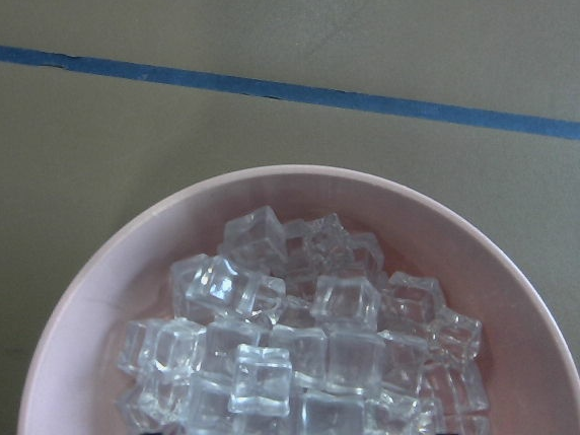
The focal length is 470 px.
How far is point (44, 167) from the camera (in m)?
0.277
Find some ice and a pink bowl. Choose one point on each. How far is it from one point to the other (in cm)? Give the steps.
Ice: at (263, 368), depth ≈ 19.5 cm
Pink bowl: at (74, 383), depth ≈ 19.4 cm
Offset across the image ≈ 7.8 cm
Depth offset = 19.5 − 19.4 = 0.1 cm
Straight-line distance = √(offset across the image² + depth offset²) = √(7.8² + 0.1²) = 7.8 cm
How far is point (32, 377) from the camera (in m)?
0.169
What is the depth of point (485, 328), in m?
0.202
